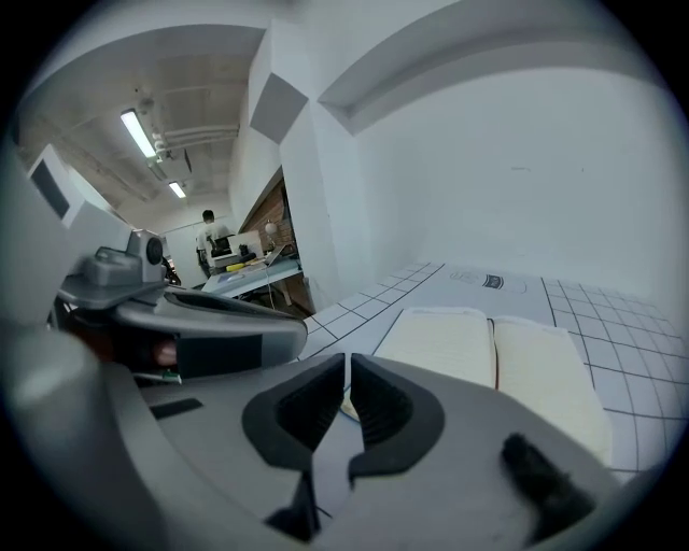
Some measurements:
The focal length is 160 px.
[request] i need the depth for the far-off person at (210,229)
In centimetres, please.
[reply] approximately 226.9 centimetres
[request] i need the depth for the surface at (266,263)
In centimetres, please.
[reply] approximately 114.7 centimetres
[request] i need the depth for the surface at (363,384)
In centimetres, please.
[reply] approximately 8.4 centimetres
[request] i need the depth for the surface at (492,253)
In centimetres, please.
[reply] approximately 37.8 centimetres
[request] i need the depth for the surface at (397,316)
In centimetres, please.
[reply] approximately 28.7 centimetres
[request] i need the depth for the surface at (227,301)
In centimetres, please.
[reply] approximately 9.9 centimetres
